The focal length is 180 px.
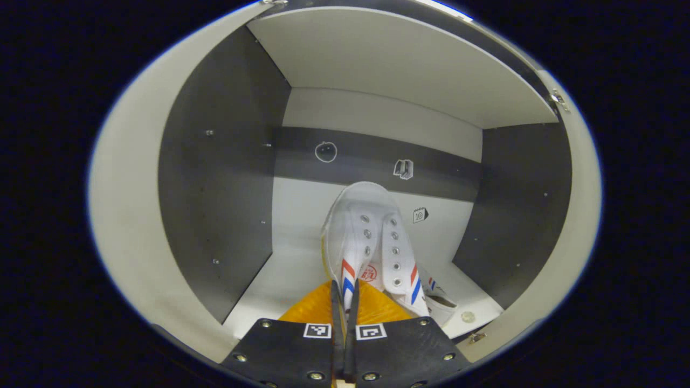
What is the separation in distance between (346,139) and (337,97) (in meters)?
0.08

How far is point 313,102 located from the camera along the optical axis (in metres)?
0.23

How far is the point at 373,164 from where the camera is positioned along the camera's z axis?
26.2 cm

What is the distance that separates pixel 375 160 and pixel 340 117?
0.10m

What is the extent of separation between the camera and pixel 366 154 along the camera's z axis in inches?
10.11

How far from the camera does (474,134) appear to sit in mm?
249

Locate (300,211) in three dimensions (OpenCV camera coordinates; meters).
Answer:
(-0.074, 0.031, 0.277)

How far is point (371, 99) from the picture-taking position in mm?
233

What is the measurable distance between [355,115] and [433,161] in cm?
15.7

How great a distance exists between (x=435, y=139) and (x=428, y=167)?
0.06 meters

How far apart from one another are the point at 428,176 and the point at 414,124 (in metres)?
0.10

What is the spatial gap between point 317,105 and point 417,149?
7.08 inches

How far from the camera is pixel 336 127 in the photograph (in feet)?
0.80

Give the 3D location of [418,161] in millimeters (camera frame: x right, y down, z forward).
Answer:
(122, -63, 262)

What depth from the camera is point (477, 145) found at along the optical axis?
0.837 feet

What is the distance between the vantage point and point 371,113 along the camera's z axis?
0.24 metres

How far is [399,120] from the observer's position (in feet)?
0.80

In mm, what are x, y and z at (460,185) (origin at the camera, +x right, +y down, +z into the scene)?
(222, -22, 276)
